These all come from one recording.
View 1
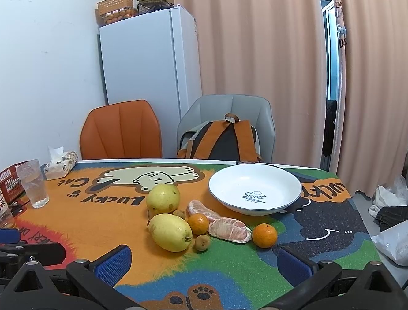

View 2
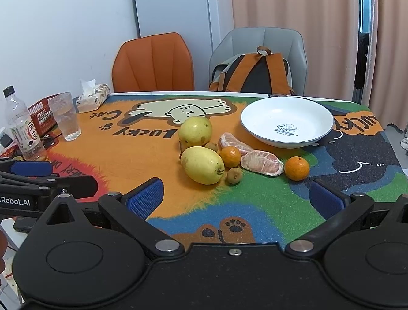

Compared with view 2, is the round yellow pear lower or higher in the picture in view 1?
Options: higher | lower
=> lower
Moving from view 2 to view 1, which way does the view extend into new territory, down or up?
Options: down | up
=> up
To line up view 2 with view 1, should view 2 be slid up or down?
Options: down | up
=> down
